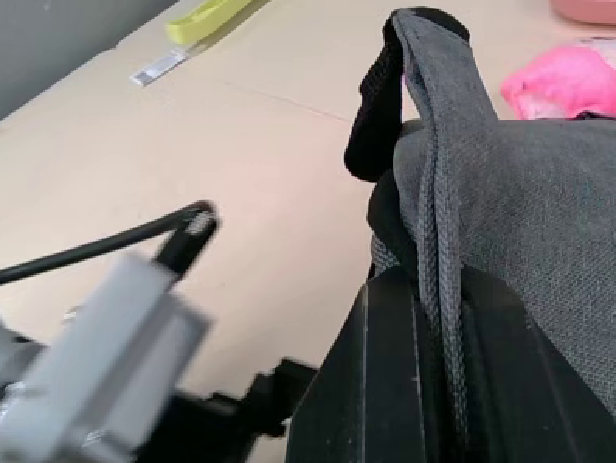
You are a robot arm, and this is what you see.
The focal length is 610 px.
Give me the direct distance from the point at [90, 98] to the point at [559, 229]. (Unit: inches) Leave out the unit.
24.4
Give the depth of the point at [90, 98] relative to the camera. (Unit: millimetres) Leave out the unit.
656
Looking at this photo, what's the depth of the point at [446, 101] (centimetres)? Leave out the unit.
9.9
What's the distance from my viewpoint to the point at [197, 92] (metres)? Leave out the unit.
0.573
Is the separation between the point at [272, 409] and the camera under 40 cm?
Yes
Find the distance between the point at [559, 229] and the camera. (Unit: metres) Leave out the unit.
0.118
